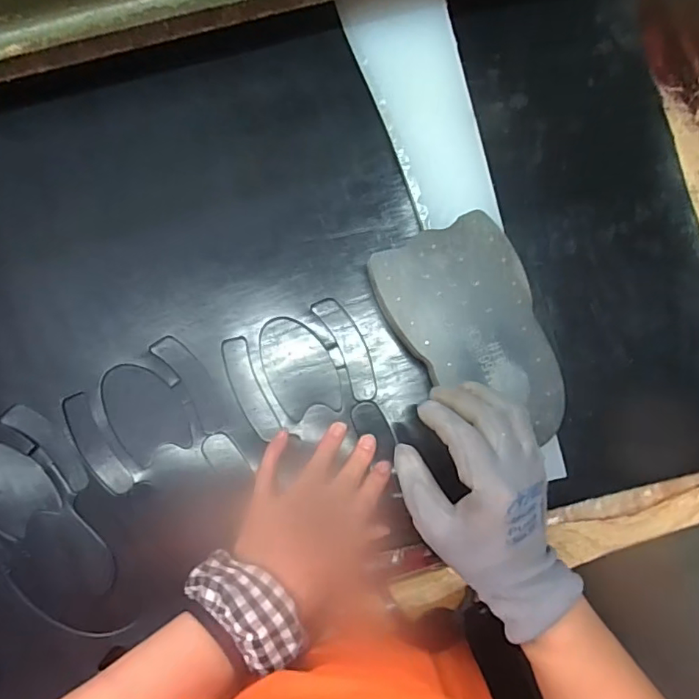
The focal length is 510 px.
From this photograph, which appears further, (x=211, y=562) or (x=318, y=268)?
(x=318, y=268)

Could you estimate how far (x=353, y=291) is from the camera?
1.401ft

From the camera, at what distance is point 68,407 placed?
1.330 feet

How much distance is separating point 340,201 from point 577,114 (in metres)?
0.25

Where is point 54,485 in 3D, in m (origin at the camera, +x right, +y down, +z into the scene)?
(-0.228, 0.105, 0.392)

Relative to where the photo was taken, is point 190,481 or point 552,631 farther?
point 190,481

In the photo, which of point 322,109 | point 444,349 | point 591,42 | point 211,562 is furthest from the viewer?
point 591,42

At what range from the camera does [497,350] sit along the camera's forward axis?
1.311 feet

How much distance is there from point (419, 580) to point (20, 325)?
0.39 meters

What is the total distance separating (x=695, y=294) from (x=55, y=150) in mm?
582

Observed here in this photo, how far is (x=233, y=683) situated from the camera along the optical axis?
0.33 metres

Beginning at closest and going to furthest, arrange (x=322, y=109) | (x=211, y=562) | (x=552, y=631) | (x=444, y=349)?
(x=552, y=631) → (x=211, y=562) → (x=444, y=349) → (x=322, y=109)

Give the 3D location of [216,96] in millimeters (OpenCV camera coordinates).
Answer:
(-114, -217, 435)

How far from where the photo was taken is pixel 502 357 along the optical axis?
39.9 cm

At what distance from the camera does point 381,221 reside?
0.43m

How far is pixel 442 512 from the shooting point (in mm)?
318

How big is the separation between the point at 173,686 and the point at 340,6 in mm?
543

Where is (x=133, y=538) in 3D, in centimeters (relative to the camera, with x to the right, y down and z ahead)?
(-16.6, 14.6, 39.0)

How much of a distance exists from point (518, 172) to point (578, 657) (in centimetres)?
39.1

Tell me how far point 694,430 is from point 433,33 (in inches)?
16.76

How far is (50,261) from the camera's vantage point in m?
0.42

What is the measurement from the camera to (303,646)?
348mm

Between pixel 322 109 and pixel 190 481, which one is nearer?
pixel 190 481
